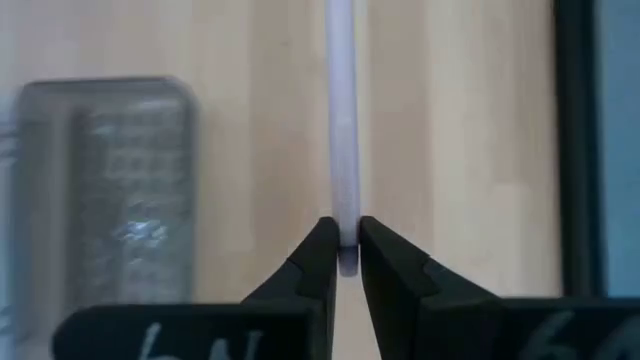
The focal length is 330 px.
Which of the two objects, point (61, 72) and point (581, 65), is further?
point (61, 72)

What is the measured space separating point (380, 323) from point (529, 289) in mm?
222

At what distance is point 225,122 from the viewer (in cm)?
25.1

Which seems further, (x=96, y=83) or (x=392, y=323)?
(x=96, y=83)

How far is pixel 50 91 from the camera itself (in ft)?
0.796

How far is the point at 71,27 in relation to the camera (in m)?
0.255

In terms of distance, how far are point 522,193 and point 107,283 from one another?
1.065ft

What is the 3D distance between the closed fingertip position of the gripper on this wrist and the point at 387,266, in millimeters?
32

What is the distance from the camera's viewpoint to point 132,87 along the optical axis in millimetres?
245

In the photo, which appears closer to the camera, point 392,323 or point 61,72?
point 392,323

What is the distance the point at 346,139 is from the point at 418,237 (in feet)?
0.544

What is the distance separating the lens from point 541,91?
0.246 m

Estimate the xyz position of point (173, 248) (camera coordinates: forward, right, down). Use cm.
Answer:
(24.0, -10.9, 5.3)

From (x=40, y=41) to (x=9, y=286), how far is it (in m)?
0.190

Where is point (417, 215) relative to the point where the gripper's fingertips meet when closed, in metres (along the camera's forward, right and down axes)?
(0.139, 0.065, 0.010)

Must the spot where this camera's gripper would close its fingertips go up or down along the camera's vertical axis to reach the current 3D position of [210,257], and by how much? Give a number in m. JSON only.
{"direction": "down", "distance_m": 0.043}

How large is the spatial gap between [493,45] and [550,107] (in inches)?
2.55

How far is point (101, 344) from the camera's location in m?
0.034

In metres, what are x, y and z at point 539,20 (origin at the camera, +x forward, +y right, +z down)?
(0.247, 0.171, -0.123)

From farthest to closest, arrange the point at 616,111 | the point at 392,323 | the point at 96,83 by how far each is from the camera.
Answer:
the point at 96,83, the point at 616,111, the point at 392,323

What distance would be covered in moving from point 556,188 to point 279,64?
23.4 cm

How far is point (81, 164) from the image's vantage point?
0.798ft

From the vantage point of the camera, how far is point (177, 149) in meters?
0.242

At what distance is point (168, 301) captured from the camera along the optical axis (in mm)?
240

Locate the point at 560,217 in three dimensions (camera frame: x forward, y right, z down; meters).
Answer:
(0.242, 0.184, 0.030)

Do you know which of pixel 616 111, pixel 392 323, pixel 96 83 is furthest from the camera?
pixel 96 83

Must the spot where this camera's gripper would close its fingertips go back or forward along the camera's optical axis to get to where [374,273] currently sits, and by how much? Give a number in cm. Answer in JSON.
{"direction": "back", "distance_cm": 2.1}
